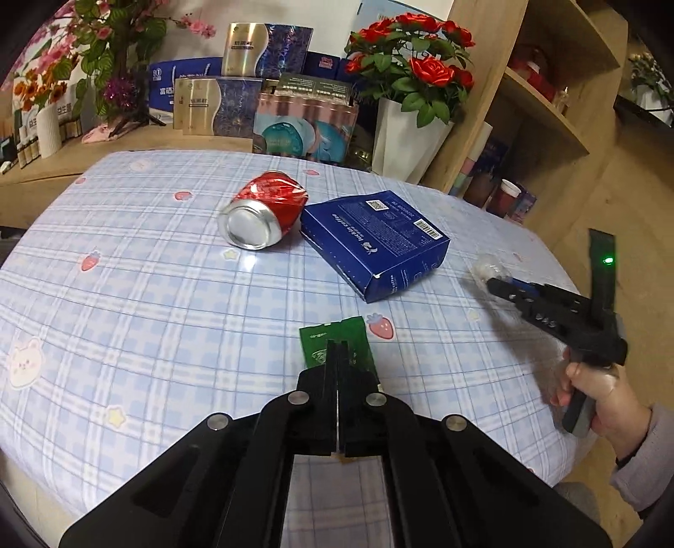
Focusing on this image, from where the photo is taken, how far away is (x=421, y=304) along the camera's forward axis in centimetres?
27.3

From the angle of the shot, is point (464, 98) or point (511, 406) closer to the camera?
point (511, 406)

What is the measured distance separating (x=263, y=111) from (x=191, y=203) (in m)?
0.257

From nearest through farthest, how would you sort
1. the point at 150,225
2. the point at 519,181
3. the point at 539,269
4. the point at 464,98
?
the point at 150,225, the point at 464,98, the point at 539,269, the point at 519,181

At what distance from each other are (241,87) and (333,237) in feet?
1.753

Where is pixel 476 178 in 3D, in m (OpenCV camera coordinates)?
(0.395, -0.285, 0.606)

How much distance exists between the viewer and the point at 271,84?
0.490 m

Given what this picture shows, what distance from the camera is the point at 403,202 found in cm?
33.6

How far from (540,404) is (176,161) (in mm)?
664

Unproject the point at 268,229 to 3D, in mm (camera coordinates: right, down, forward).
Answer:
(-62, -47, 233)

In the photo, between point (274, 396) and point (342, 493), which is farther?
point (274, 396)

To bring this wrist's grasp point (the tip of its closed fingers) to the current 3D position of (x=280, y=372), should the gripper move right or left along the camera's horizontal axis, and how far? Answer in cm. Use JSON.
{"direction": "left", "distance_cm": 4.1}

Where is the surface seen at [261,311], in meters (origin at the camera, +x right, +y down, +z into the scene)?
(-0.063, 0.027, 0.217)

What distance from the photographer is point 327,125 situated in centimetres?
43.7

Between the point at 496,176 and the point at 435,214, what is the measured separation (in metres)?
0.566

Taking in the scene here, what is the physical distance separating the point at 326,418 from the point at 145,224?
31.1 centimetres

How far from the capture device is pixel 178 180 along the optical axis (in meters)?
0.329

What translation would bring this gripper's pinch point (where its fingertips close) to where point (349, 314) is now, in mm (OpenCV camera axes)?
(14, -3, 109)

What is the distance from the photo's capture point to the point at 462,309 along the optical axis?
28.7 centimetres

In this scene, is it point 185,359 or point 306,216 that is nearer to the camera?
point 185,359

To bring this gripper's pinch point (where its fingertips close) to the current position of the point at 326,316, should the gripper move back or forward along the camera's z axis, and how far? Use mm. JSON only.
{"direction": "forward", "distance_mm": 101}

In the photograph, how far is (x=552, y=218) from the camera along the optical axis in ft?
1.944

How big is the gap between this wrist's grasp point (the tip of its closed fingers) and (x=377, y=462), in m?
0.103

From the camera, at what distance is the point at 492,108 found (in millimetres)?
634

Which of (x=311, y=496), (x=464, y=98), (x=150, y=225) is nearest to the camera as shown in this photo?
(x=311, y=496)

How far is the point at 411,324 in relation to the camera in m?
0.249

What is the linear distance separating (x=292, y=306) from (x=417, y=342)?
122 millimetres
